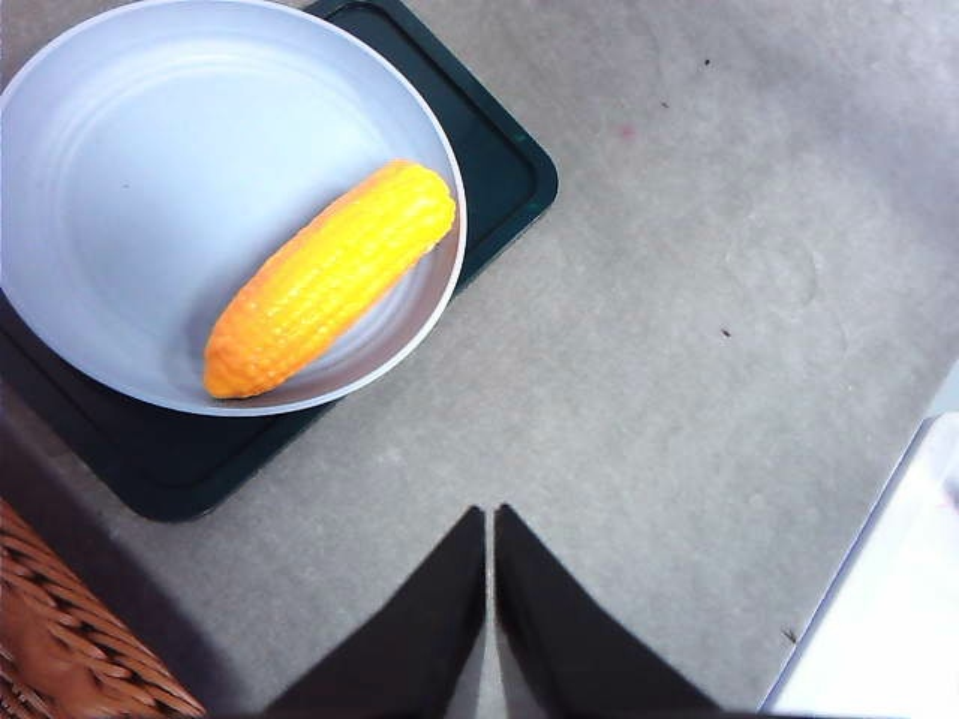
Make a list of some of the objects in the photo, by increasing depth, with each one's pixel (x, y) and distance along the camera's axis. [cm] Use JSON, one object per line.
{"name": "brown wicker basket", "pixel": [63, 653], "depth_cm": 22.6}
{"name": "yellow corn cob", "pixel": [331, 271], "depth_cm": 28.5}
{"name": "black tray", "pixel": [164, 465], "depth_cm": 28.7}
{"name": "light blue plate", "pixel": [156, 152], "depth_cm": 32.1}

